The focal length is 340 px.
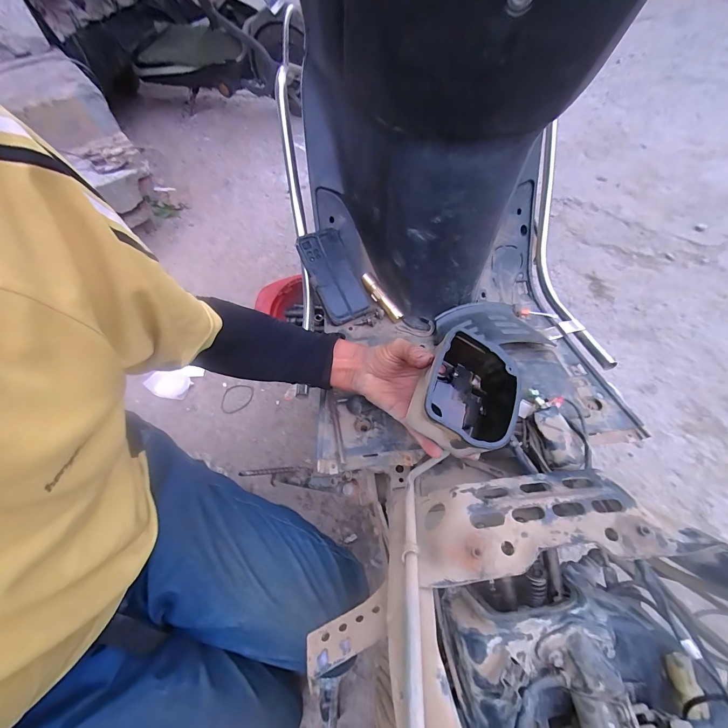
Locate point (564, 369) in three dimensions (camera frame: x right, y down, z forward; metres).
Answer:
(0.316, 0.008, 0.536)

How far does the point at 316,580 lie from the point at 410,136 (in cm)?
59.5

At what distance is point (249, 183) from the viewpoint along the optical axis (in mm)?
1302

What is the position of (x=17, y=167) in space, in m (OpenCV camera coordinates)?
(-0.191, -0.109, 0.188)

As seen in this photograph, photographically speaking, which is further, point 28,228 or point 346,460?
point 346,460

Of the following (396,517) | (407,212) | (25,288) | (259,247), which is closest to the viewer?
(25,288)

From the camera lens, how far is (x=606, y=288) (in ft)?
3.34

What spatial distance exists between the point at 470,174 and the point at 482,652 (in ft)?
1.73

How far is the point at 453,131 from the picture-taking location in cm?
41.3

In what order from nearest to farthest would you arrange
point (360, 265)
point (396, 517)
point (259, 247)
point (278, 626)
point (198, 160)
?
point (396, 517), point (278, 626), point (360, 265), point (259, 247), point (198, 160)

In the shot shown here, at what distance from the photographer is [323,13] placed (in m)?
0.35

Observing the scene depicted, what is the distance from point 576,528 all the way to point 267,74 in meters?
1.72

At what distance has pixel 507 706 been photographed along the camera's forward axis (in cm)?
28.2

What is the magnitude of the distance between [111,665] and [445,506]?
426 mm

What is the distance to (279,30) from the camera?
1179 millimetres

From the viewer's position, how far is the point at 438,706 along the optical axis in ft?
0.67

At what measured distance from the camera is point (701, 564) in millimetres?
309

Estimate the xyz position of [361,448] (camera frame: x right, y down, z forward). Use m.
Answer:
(-0.003, 0.111, 0.446)

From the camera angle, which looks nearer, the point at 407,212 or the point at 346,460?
the point at 346,460

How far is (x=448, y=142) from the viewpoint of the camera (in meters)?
0.42

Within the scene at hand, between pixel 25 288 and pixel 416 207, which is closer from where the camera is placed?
pixel 25 288

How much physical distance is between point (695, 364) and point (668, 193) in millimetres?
757
